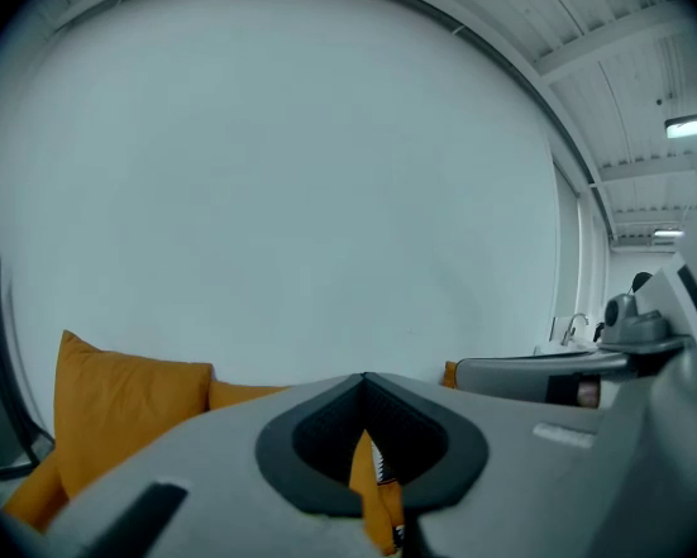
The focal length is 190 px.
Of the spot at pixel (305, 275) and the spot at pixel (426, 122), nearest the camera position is the spot at pixel (305, 275).
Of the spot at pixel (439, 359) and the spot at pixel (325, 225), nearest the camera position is the spot at pixel (325, 225).
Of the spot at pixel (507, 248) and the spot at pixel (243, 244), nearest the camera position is the spot at pixel (243, 244).
